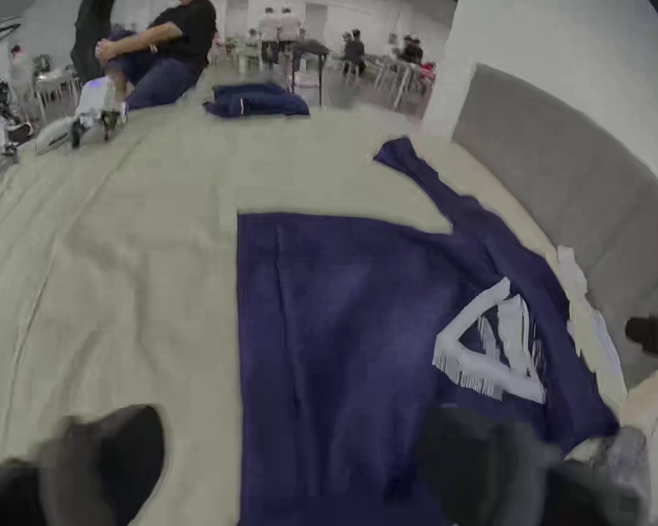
> What is the distance between the camera and point column 199, row 166? Answer in a sentence.
In this image, the depth of point column 199, row 166 is roughly 44 centimetres.
> how far away is point column 181, row 87 from the camera in this shot
Answer in a sentence.
The z-distance from the camera to point column 181, row 87 is 97 centimetres.
> dist point column 422, row 162 to point column 154, row 403? Reply in plain English.
Straight-line distance, point column 422, row 162 to point column 154, row 403: 70 centimetres.
> For this image, determine the depth of point column 372, row 226. Answer in a sentence.
The photo places point column 372, row 226 at a depth of 39 centimetres.
> am i right that point column 154, row 403 is further from camera than point column 422, row 162
Reply YES or NO.
NO
